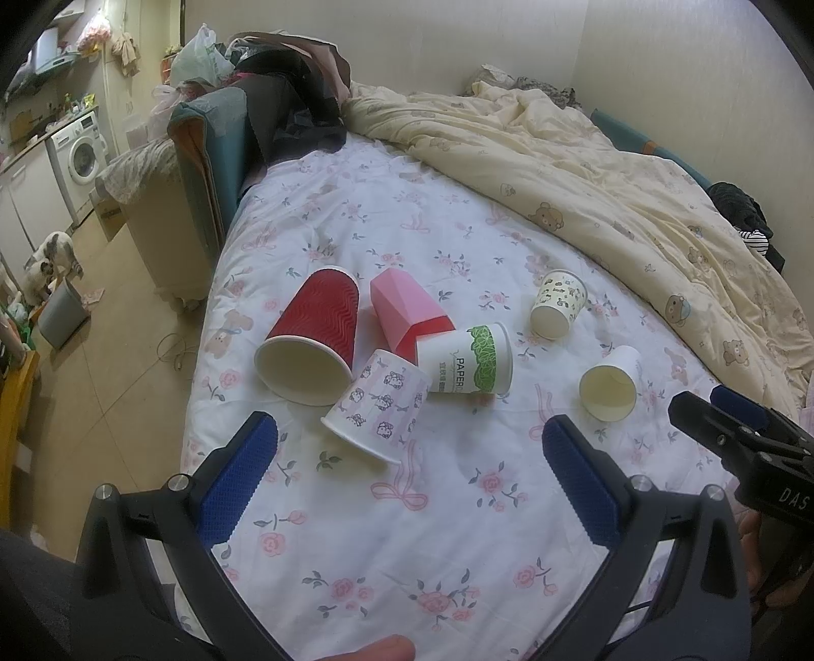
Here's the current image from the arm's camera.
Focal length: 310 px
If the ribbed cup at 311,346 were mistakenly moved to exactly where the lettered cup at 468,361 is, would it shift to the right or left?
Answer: right
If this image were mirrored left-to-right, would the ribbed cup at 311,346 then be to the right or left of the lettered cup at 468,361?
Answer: right
